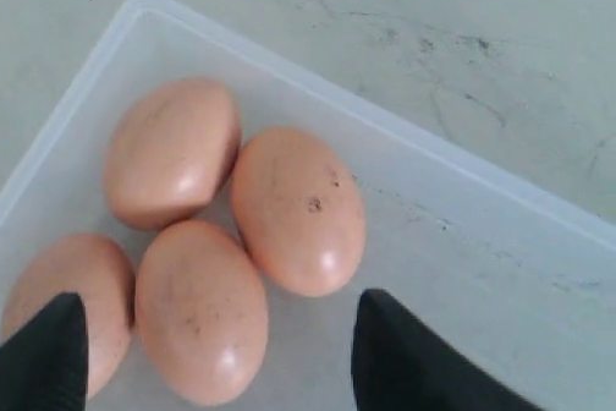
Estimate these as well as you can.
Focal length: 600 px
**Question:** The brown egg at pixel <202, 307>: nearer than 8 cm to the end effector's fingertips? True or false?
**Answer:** true

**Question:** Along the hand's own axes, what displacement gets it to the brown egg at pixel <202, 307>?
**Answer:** left by 0.5 cm, down by 2.8 cm, forward by 5.2 cm

